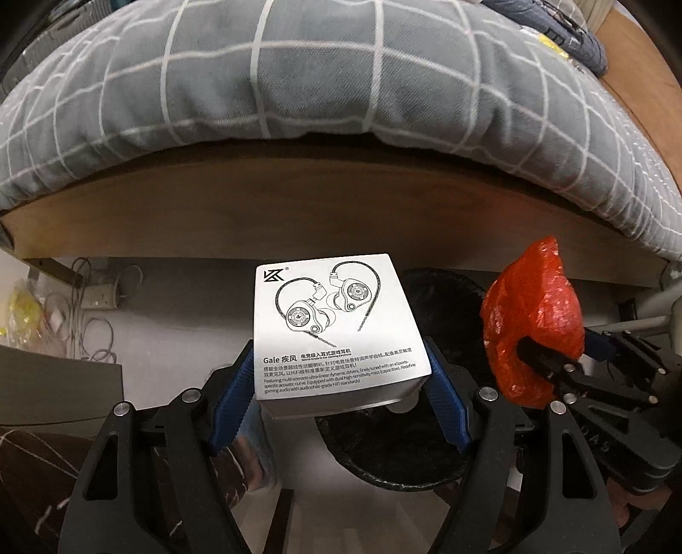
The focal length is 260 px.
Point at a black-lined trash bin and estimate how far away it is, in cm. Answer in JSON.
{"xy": [384, 456], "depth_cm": 28.5}
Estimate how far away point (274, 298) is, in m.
0.12
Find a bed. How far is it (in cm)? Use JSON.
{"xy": [299, 85], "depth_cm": 8.2}
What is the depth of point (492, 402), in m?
0.07
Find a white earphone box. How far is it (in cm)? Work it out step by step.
Pixel: (337, 328)
Edge pixels: (253, 343), (417, 328)
Span in pixels = sqrt((417 - 253)^2 + (343 - 328)^2) = 165 px
Real span ≈ 6.8 cm
Depth = focal length * real span / span in pixels = 260 * 6.8 / 165 = 10.7 cm
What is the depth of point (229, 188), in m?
0.17
